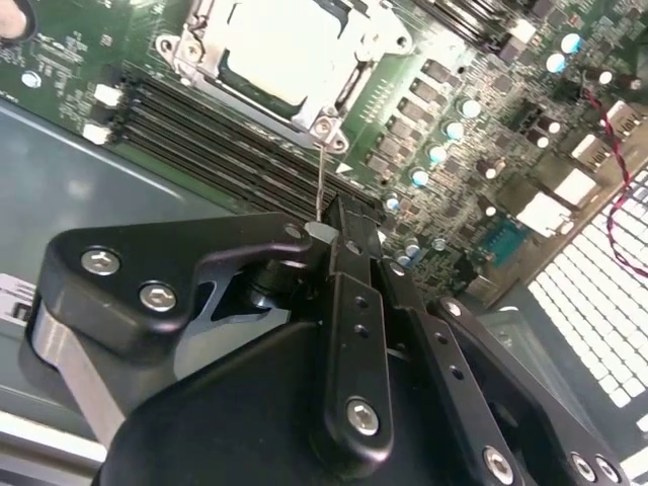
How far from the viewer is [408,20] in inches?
7.12

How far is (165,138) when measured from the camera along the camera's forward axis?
204 millimetres

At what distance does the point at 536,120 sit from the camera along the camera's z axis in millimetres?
192

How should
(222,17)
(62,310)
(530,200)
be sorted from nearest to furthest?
1. (62,310)
2. (222,17)
3. (530,200)

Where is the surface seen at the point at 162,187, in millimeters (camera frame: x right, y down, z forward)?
(-85, -28, 212)

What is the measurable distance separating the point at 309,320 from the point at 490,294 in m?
0.17

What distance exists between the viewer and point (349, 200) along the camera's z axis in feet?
0.52

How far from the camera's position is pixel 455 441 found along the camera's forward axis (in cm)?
6.6

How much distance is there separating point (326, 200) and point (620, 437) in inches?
6.33

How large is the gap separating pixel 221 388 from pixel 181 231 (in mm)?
38

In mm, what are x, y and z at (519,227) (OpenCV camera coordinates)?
(111, -8, 225)

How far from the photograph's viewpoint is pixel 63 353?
6.9 cm

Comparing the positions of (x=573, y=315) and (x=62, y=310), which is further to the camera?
(x=573, y=315)

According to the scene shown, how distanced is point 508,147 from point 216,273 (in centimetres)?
18.0

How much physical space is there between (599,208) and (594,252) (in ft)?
0.08

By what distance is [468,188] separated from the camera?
0.22m

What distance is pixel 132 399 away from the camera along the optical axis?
2.44 inches

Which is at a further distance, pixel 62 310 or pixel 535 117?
pixel 535 117

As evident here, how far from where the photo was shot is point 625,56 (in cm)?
18.8

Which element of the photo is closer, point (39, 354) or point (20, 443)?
point (39, 354)

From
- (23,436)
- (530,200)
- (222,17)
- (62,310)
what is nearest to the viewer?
(62,310)

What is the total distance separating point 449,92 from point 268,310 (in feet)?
0.49

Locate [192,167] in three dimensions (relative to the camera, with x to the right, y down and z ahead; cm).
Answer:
(-6.8, -3.9, 21.2)
